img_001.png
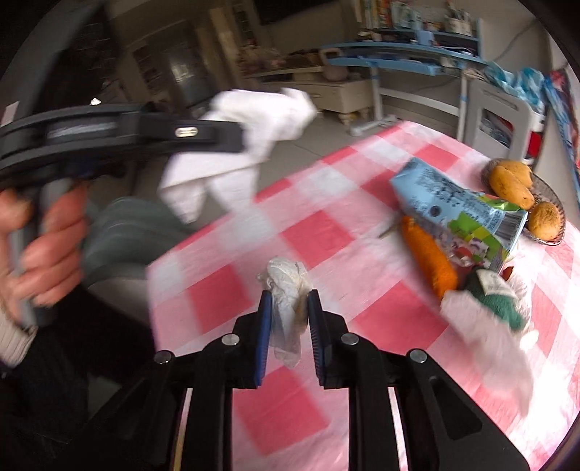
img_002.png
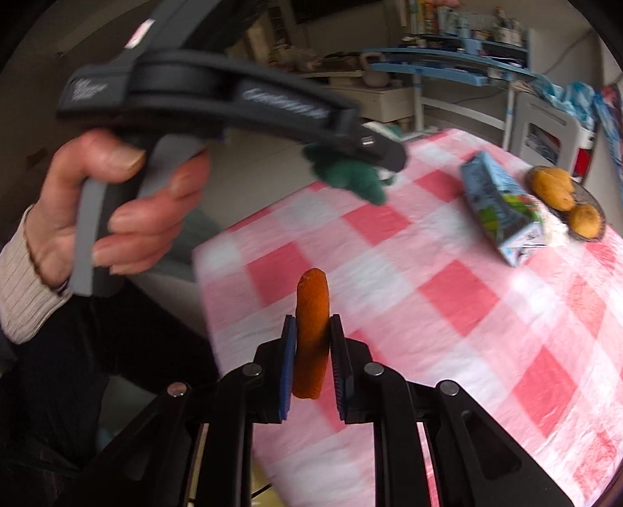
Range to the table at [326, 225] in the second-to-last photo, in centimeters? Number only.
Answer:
21.8
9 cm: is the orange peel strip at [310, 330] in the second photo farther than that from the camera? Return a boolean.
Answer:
True
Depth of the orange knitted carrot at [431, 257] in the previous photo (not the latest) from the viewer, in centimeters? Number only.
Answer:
14.4
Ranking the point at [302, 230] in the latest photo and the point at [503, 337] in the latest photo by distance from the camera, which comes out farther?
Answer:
point at [302, 230] in the latest photo
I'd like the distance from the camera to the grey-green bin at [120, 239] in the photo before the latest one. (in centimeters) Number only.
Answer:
45.2
